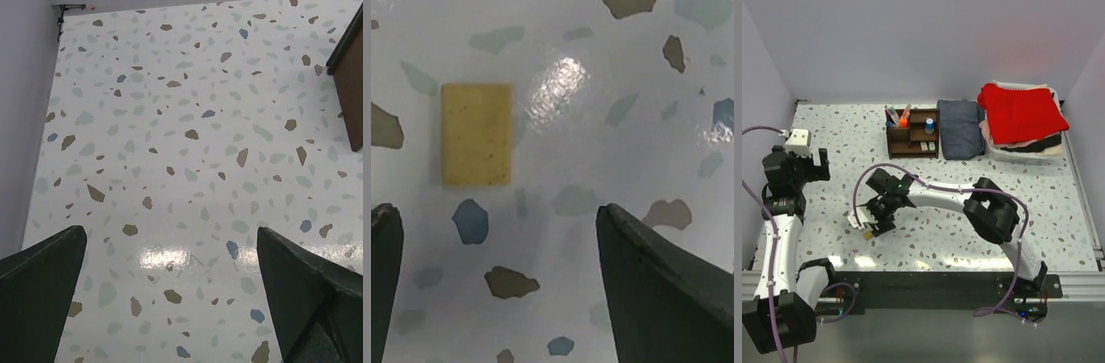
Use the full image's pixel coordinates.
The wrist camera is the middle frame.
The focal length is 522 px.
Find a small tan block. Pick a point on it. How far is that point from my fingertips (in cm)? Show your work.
Where the fingertips would meet: at (496, 217), depth ≈ 14.9 cm
Small tan block: at (476, 135), depth ≈ 16.3 cm
Forward = object depth - fingertip depth = 16.3 - 14.9 = 1.4 cm
Right of the fingertips ≈ -0.7 cm
Down from the fingertips ≈ -2.4 cm
Distance = √(forward² + right² + down²) = √(1.4² + (-0.7)² + (-2.4)²) = 2.9 cm
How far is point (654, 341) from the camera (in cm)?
10.1
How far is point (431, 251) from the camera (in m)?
0.18
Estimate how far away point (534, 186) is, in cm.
18.1
